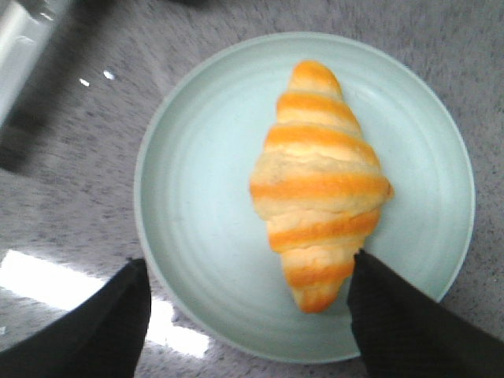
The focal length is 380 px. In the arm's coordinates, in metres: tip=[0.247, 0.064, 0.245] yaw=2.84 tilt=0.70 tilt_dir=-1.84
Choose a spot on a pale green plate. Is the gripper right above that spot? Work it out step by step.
Pale green plate: pixel (201, 231)
Where the gripper would land: (262, 299)
Error right in the picture: about -0.036 m
Error up in the picture: about 0.041 m
Picture right, in the arm's axes = (cos(yaw), sin(yaw)) = (cos(2.84), sin(2.84)) = (-0.955, 0.297)
Picture up, in the arm's axes = (-sin(yaw), cos(yaw)) = (-0.297, -0.955)
Move = error right * picture right + error up * picture up = -0.036 * (-0.955, 0.297) + 0.041 * (-0.297, -0.955) = (0.022, -0.050) m
Goal = tip + move = (0.247, 0.064) + (0.022, -0.050) = (0.269, 0.014) m
Distance to move = sqrt(0.022^2 + (-0.050)^2) = 0.055 m
Lined up (within 0.02 m)? 0.055 >= 0.02, so no
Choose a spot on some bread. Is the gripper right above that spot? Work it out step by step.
Bread: pixel (320, 188)
Where the gripper would land: (262, 299)
Error right in the picture: about 0.035 m
Error up in the picture: about 0.056 m
Picture right, in the arm's axes = (cos(yaw), sin(yaw)) = (cos(2.84), sin(2.84)) = (-0.955, 0.297)
Picture up, in the arm's axes = (-sin(yaw), cos(yaw)) = (-0.297, -0.955)
Move = error right * picture right + error up * picture up = 0.035 * (-0.955, 0.297) + 0.056 * (-0.297, -0.955) = (-0.050, -0.043) m
Goal = tip + move = (0.247, 0.064) + (-0.050, -0.043) = (0.197, 0.021) m
Distance to move = sqrt((-0.050)^2 + (-0.043)^2) = 0.066 m
Lined up (within 0.02 m)? 0.066 >= 0.02, so no
